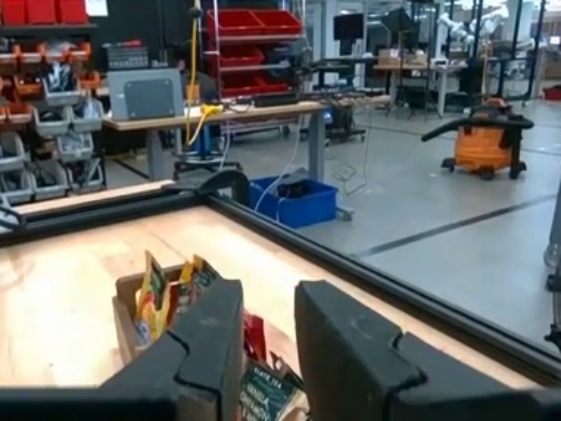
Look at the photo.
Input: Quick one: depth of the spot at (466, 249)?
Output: Approximately 106.1 in
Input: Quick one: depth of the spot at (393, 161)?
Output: Approximately 175.8 in
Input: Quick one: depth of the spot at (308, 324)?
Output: Approximately 3.7 in
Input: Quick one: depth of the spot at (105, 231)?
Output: Approximately 25.8 in
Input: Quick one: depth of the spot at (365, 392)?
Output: Approximately 2.7 in
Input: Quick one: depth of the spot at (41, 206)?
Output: Approximately 28.3 in
